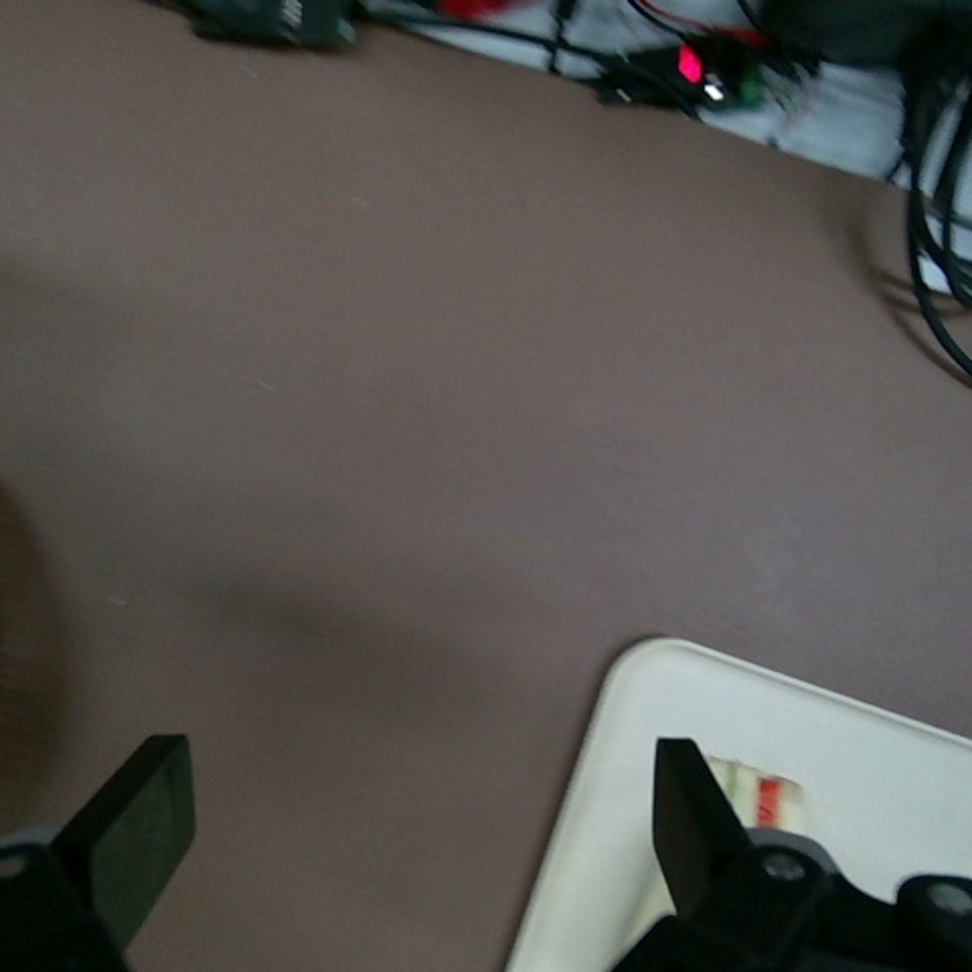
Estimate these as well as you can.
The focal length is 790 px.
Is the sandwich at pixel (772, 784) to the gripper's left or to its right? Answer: right
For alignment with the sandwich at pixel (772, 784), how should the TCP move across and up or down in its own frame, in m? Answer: right 0.159, down 0.133
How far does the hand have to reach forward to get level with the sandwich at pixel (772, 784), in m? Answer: 0.217
